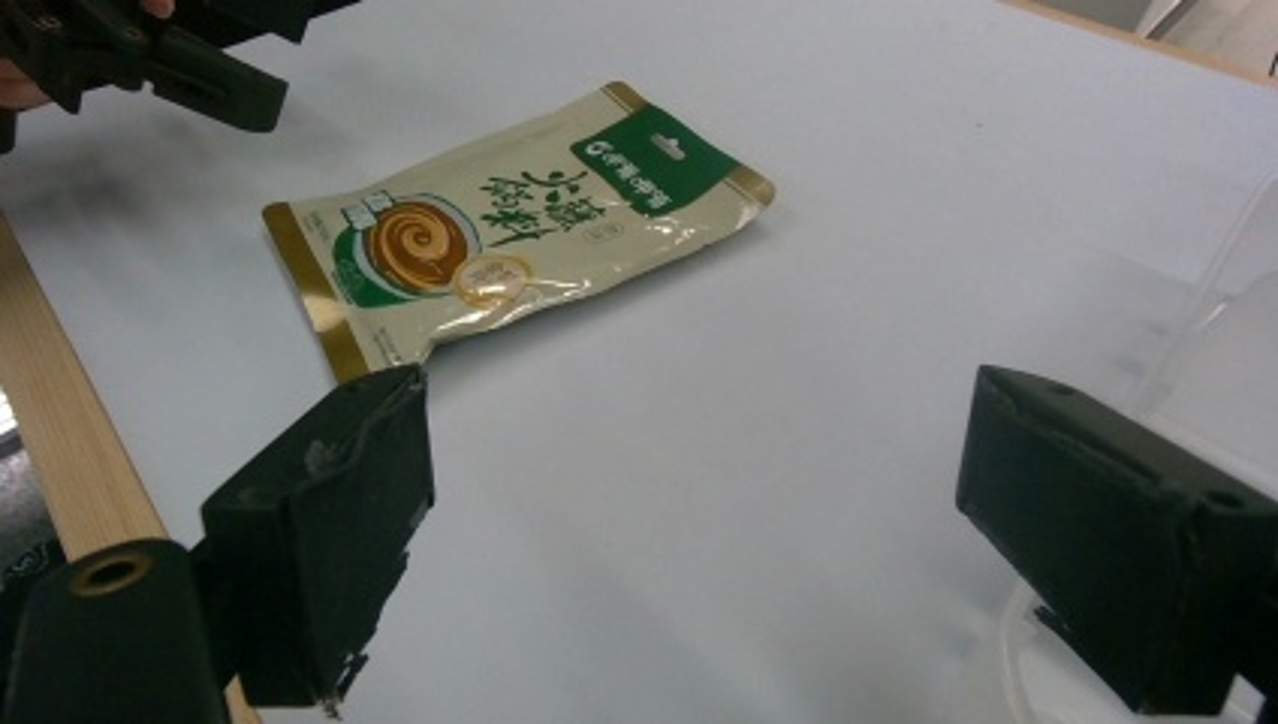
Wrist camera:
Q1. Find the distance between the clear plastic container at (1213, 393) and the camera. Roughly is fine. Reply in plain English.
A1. About 22 centimetres from the camera.

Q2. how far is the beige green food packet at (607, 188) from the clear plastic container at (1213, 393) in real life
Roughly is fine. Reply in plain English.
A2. Close to 24 centimetres.

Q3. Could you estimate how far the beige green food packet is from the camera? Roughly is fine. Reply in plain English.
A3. About 29 centimetres from the camera.

